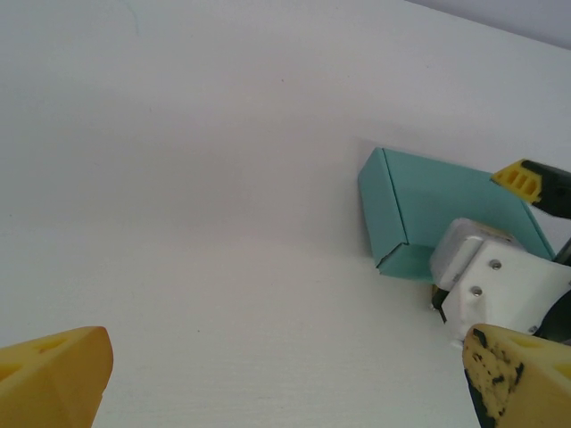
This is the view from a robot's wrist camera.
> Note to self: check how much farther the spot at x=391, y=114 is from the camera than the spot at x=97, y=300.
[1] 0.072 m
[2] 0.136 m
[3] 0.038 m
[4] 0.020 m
[2] 0.136 m
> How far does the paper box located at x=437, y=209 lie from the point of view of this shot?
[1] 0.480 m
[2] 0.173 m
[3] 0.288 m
[3] 0.288 m
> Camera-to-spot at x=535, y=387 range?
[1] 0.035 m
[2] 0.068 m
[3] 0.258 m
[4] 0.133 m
[2] 0.068 m
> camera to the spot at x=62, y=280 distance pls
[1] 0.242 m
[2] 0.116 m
[1] 0.242 m
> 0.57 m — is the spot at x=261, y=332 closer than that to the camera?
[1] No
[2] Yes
[2] Yes
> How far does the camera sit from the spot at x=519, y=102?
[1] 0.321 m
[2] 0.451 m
[2] 0.451 m
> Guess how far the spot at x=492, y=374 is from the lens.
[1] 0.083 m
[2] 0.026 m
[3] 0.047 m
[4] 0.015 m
[1] 0.083 m
